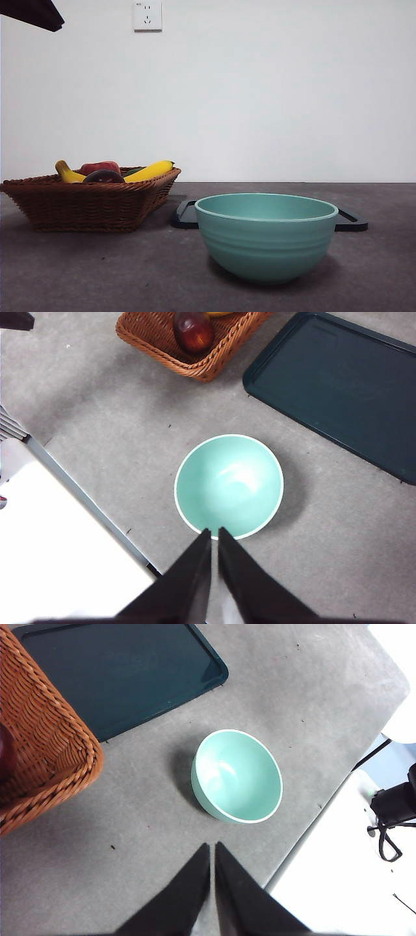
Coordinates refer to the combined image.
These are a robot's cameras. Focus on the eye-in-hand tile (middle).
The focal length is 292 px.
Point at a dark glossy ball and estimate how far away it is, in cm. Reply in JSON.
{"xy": [194, 330], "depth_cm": 41.1}
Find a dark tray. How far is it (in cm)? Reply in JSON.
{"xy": [338, 384], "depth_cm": 38.1}
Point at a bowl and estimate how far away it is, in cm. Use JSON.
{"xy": [228, 483], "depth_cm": 37.2}
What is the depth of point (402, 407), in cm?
34.8
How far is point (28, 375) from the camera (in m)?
0.55
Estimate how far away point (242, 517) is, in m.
0.34
